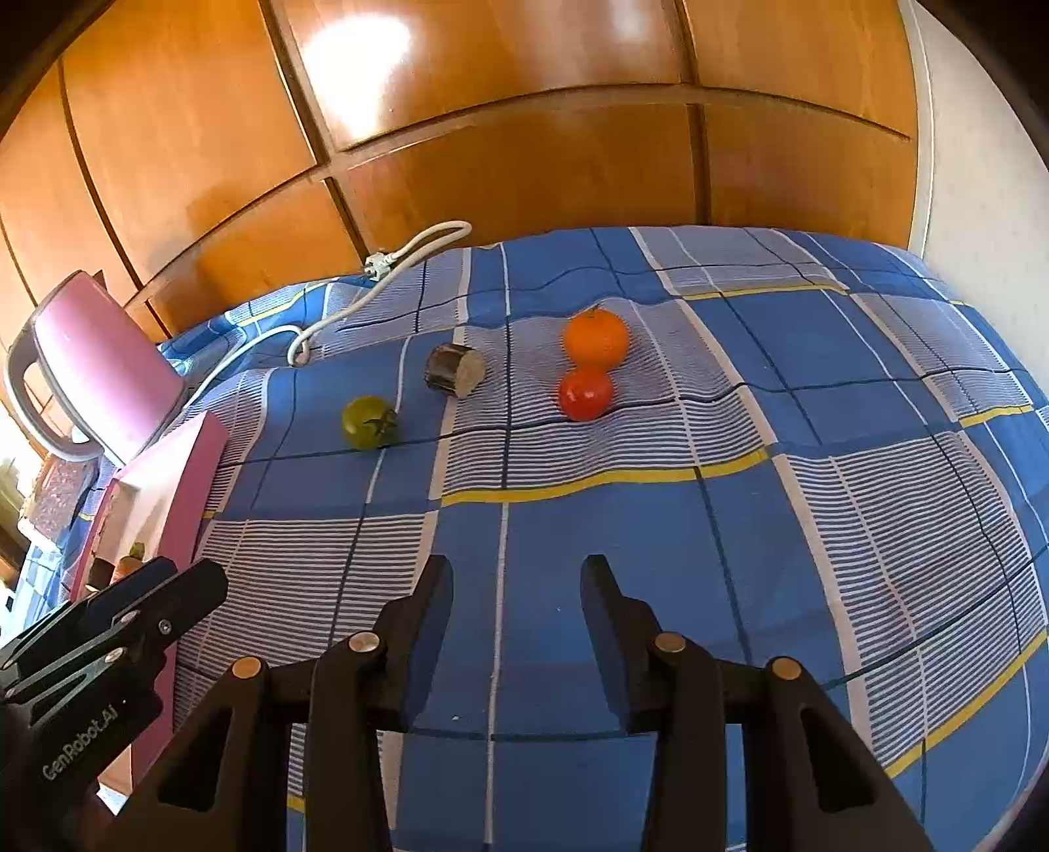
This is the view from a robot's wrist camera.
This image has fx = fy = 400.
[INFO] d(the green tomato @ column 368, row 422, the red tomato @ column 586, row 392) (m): 0.12
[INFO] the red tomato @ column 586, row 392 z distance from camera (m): 0.20
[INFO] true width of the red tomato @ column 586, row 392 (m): 0.03
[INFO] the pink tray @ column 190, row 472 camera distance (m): 0.22
